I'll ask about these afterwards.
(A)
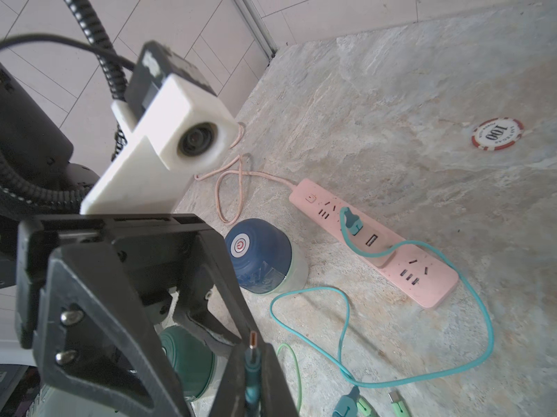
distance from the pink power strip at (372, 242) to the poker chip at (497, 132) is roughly 20.1 cm
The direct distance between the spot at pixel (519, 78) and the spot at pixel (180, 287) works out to 43.7 cm.
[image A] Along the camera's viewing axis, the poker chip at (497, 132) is 30.7 cm out.
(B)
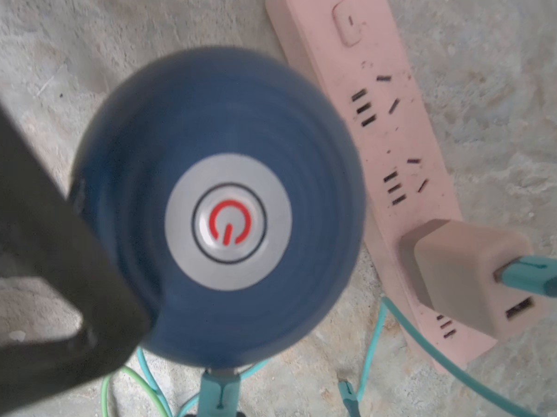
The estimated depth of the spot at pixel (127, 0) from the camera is 16.4 cm.
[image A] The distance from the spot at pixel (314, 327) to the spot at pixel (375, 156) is 25.2 cm.
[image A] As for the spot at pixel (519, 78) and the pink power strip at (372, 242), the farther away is the spot at pixel (519, 78).
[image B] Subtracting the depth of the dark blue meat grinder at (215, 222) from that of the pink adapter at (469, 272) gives 7.8 cm.
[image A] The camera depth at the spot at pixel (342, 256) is 33.6 cm.
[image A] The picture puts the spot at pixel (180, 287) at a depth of 15.3 cm.
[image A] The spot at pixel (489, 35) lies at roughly 37.1 cm from the camera.
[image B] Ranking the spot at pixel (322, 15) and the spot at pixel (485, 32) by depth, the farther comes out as the spot at pixel (485, 32).
